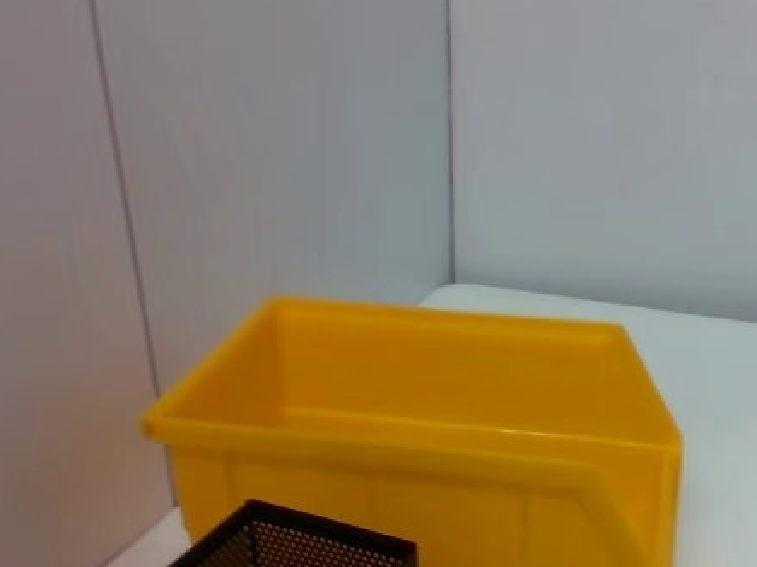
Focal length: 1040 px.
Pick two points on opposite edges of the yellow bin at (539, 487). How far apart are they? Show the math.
Actual size ~ 22.2 cm
Opposite edges: (174, 468), (675, 509)
Size in pixels = sqrt((675 - 174)**2 + (509 - 468)**2) = 503 px
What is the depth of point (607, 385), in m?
0.518
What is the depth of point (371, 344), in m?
0.532
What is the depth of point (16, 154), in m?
0.440
